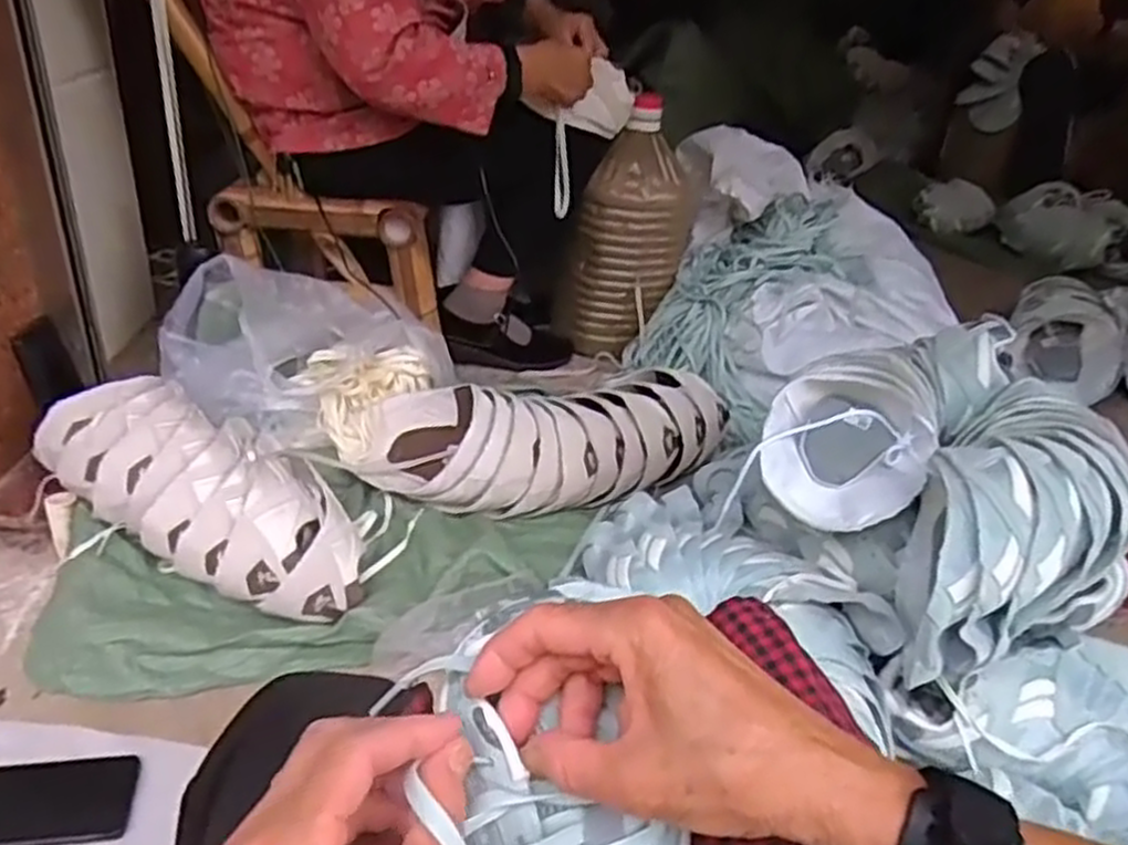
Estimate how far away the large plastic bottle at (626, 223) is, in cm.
139.6
